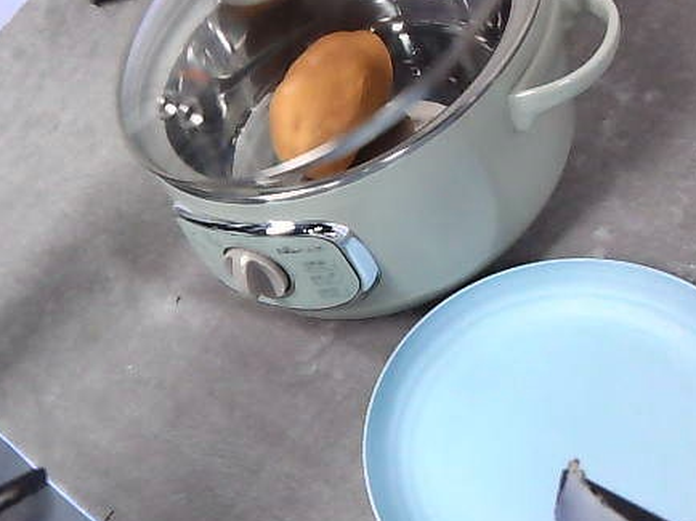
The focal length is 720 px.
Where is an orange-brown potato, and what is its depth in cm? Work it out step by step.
Pixel: (335, 82)
Edge pixels: (270, 116), (388, 57)
Apparent size = sqrt((388 - 270)^2 + (116 - 57)^2) = 132 px
Physical size: about 7.8 cm
Distance from the camera = focal length * physical size / apparent size = 720 * 7.8 / 132 = 42.5 cm
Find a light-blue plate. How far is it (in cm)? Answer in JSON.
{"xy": [606, 363], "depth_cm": 38.2}
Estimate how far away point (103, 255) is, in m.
0.581
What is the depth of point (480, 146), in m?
0.347
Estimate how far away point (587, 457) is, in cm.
36.3
